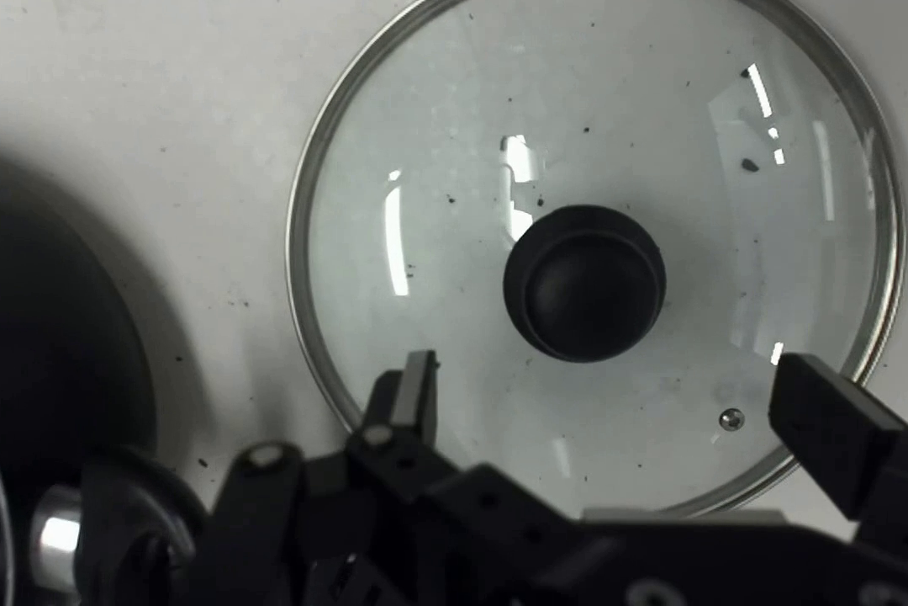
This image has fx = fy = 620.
Relative to the camera, the knob at pixel (587, 287) sits at a depth of 21.0 cm.
The knob at pixel (587, 287) measures 5.8 cm across.
